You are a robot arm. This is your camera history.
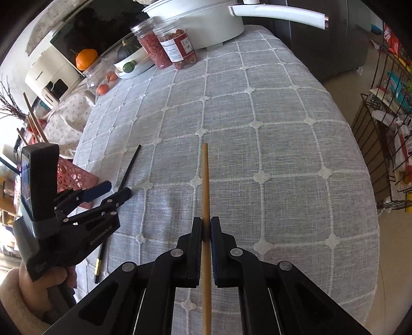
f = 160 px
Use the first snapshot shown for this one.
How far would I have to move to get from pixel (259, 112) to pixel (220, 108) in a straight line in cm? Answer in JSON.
{"estimate_cm": 5.5}

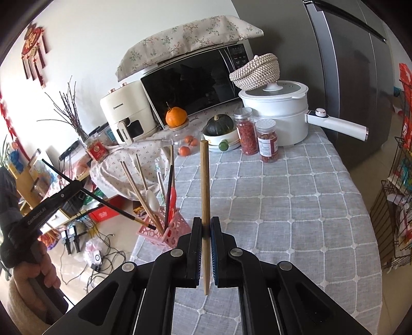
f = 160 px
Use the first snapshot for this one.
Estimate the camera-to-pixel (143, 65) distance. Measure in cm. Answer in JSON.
{"estimate_cm": 31.4}

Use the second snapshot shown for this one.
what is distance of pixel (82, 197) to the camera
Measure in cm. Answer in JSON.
{"estimate_cm": 84.1}

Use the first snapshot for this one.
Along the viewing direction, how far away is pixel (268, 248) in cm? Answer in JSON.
{"estimate_cm": 12.9}

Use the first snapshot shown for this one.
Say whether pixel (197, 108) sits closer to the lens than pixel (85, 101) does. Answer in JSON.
{"estimate": true}

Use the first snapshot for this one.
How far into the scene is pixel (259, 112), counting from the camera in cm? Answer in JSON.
{"estimate_cm": 18.4}

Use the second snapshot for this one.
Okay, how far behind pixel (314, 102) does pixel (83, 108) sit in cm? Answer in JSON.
{"estimate_cm": 24.1}

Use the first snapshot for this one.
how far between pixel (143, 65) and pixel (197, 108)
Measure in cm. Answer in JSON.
{"estimate_cm": 26.7}

